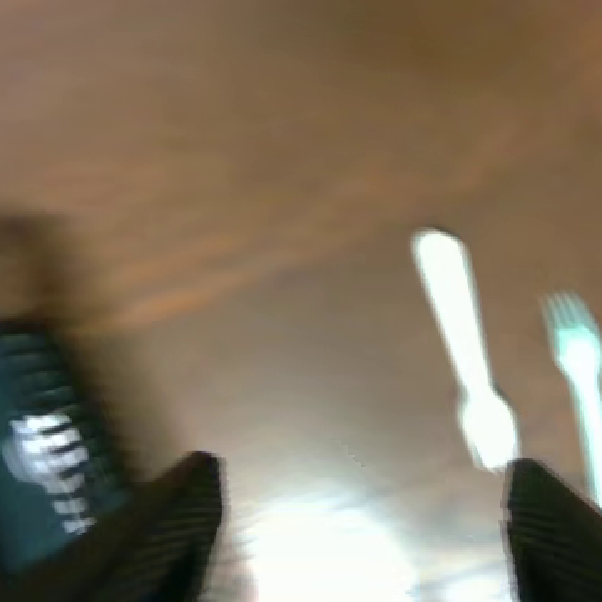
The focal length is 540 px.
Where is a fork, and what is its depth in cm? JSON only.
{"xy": [579, 352], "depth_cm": 35.1}
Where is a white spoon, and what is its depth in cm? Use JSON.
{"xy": [442, 258], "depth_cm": 35.3}
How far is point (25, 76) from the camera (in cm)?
35.9
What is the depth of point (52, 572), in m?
0.061
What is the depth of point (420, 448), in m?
0.356
